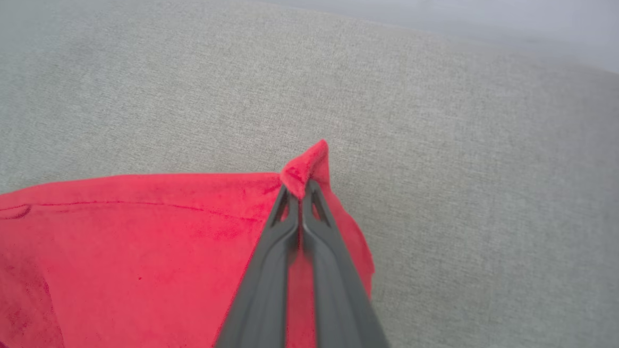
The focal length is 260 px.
true distance the point at column 39, row 235 to the point at column 408, row 86: 37 centimeters
farther one between the point at column 477, row 300 and the point at column 408, row 86: the point at column 408, row 86
the point at column 488, row 230 camera range: 20 centimeters
closer: the point at column 39, row 235 or the point at column 200, row 303: the point at column 200, row 303
d(the point at column 93, row 330, the point at column 477, row 300): 29 centimeters
the point at column 488, row 230 → the point at column 200, row 303 length: 22 centimeters
